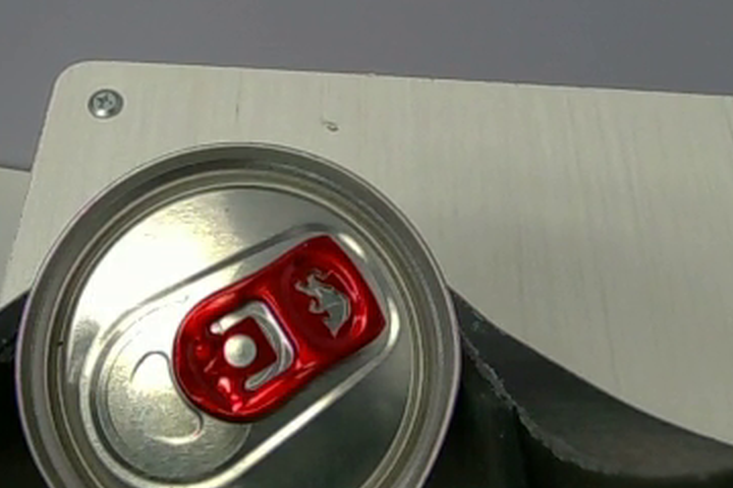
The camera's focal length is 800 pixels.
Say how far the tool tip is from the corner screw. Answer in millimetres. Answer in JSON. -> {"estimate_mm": 149}
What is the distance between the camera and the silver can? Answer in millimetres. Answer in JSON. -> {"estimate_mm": 104}
